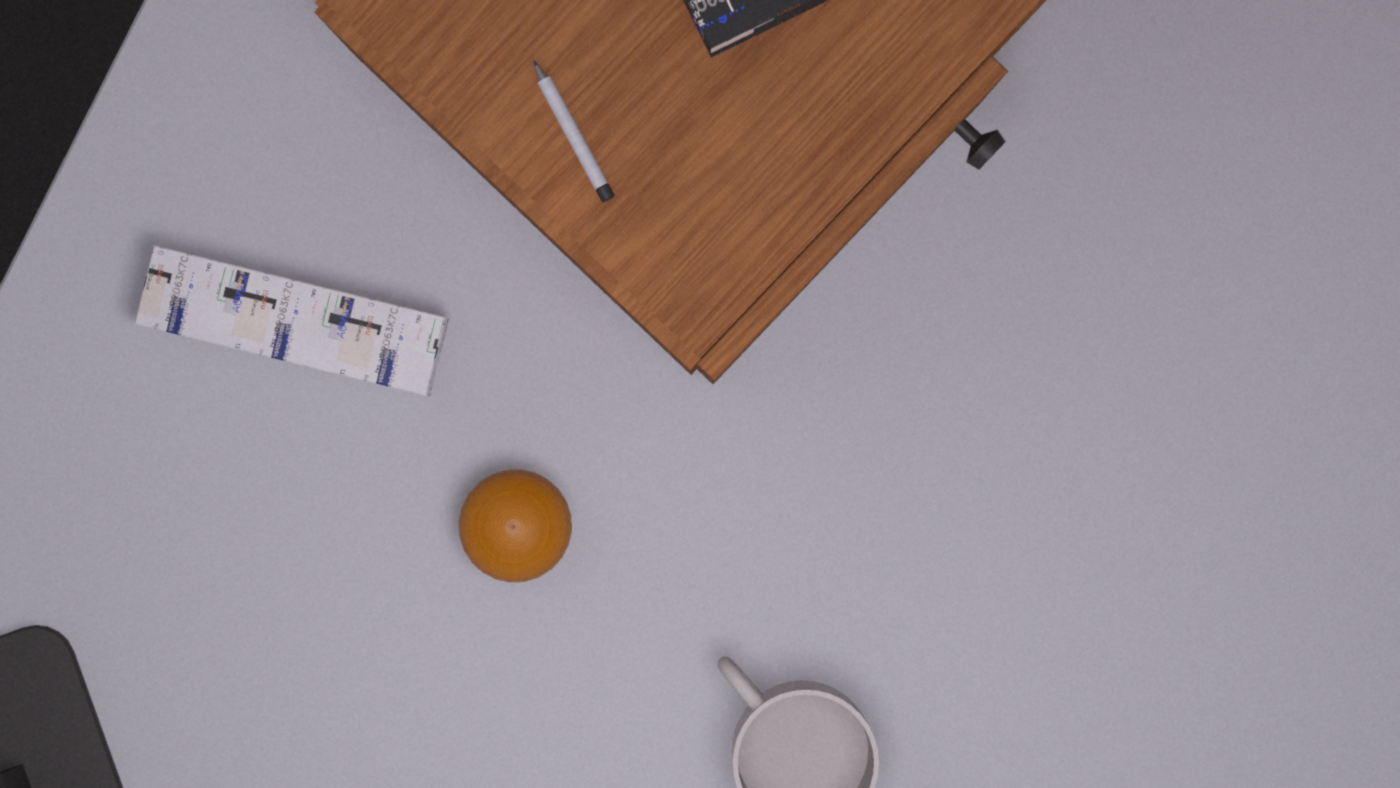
If I'm looking through this camera, how far away is the pen at pixel (573,135)?

It's about 2.34 m away.

Determine the distance from the box at pixel (291,321) to the mug at pixel (799,736).

Estimated: 0.42 m.

What's the camera's distance to the point at (703,80)?

I'd say 2.35 m.

Is the box at pixel (291,321) in excess of 5 m from the lens? True or false?

False

How far does the point at (801,237) lie from the point of view of this shot?

2.35 m.

